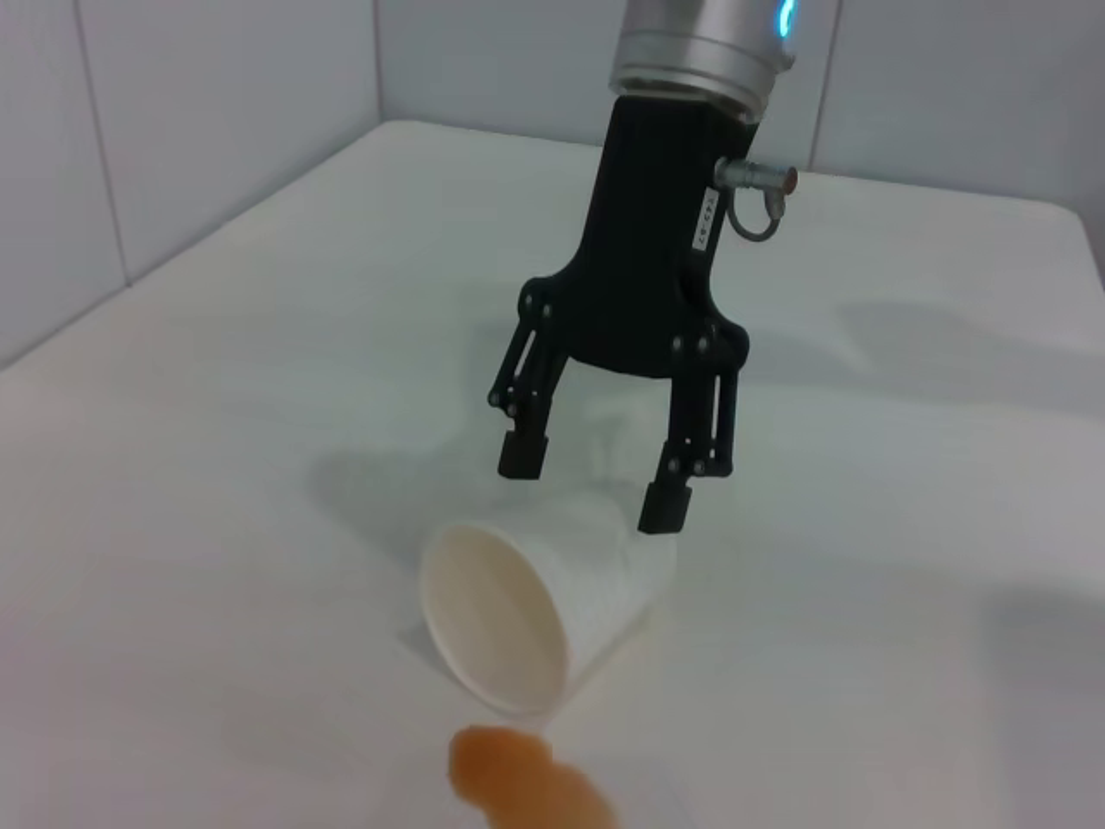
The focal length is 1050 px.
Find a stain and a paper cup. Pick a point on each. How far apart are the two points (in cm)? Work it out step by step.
Stain: pixel (505, 772), depth ≈ 36.2 cm
Paper cup: pixel (508, 622), depth ≈ 39.1 cm
Difference across the image ≈ 4.5 cm
Depth difference = 39.1 - 36.2 = 2.9 cm
Total distance = √(difference across the image² + depth difference²) = √(4.5² + 2.9²) = 5.4 cm
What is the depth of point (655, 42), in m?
0.35
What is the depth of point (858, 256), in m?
0.76
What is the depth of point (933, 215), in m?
0.83
